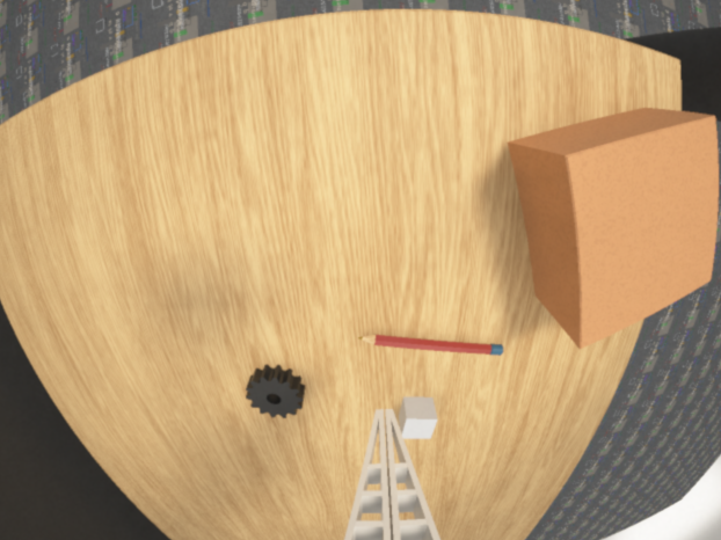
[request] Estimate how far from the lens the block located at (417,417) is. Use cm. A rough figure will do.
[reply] approx. 23 centimeters
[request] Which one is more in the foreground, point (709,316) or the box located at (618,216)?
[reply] the box located at (618,216)
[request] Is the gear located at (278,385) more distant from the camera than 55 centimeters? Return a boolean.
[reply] false
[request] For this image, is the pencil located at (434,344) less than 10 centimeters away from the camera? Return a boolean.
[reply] false
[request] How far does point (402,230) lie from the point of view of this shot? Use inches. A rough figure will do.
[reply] approx. 8 inches
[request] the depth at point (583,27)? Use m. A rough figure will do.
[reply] approx. 0.82 meters
